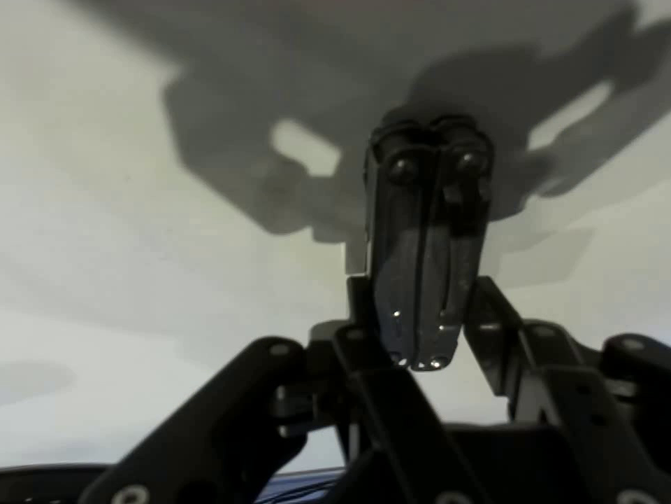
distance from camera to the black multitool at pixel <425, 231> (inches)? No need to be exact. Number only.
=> 5
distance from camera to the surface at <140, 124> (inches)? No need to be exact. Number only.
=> 5
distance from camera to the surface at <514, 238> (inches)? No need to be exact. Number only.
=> 7
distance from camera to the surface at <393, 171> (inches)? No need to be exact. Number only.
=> 5
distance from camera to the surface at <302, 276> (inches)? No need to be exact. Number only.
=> 7
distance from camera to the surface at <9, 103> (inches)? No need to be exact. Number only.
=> 5
